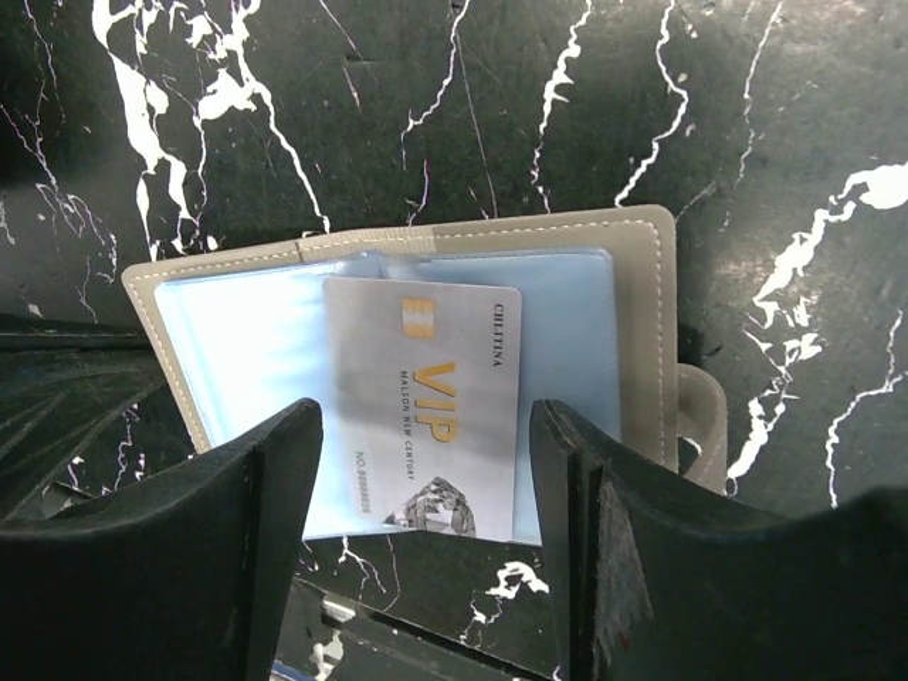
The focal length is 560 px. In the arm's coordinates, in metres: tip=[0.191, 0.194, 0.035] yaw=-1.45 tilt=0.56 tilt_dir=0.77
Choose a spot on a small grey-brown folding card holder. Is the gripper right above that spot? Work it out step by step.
Small grey-brown folding card holder: pixel (234, 319)
Spot straight below the gripper: (437, 392)
Gap right in the picture ≈ -0.062 m
Gap up in the picture ≈ 0.015 m
Picture right, in the arm's axes = (cos(yaw), sin(yaw)) = (cos(-1.45), sin(-1.45)) = (0.121, -0.993)
Picture up, in the arm's axes = (-sin(yaw), cos(yaw)) = (0.993, 0.121)
Move = gap right × picture right + gap up × picture up = -0.062 × (0.121, -0.993) + 0.015 × (0.993, 0.121) = (0.007, 0.063) m
New position = tip + move = (0.191, 0.194) + (0.007, 0.063) = (0.198, 0.257) m
Distance to move = √(0.007² + 0.063²) = 0.063 m
Lined up (within 0.02 m)? 0.063 ≥ 0.02, so no
